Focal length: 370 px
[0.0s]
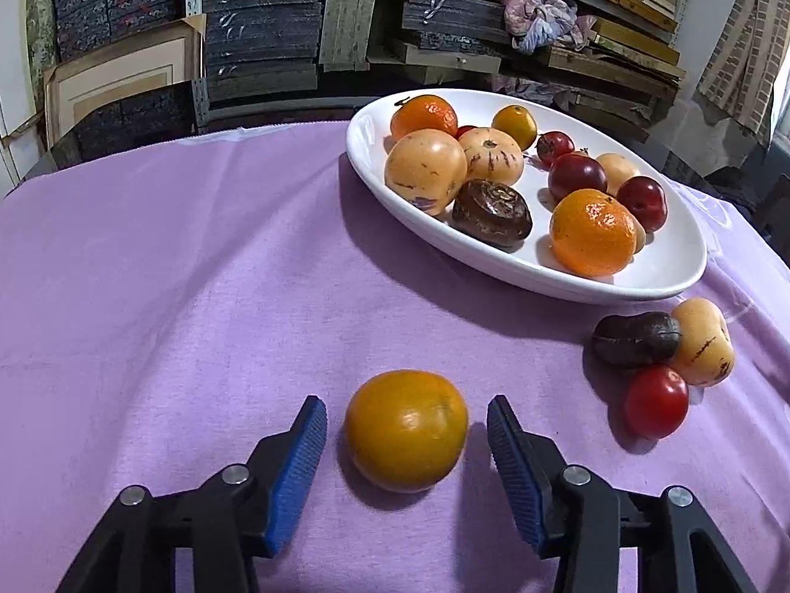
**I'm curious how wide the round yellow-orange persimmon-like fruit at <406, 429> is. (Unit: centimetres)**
about 3.7 centimeters

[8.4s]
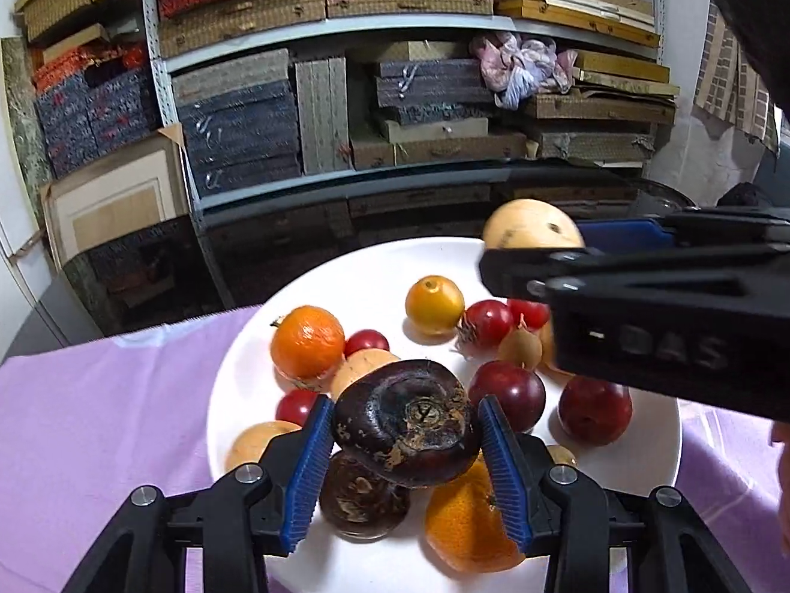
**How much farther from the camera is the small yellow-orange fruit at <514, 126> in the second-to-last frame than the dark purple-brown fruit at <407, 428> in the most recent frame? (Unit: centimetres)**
14.8 centimeters

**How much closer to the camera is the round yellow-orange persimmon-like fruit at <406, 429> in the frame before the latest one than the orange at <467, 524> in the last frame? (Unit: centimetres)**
2.0 centimeters

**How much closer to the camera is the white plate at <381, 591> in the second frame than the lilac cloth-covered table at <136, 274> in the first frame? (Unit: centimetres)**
4.5 centimeters

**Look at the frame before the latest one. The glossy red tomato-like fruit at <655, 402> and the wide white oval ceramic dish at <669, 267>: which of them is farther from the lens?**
the wide white oval ceramic dish

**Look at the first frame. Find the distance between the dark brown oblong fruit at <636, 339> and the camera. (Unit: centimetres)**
about 12.9 centimeters

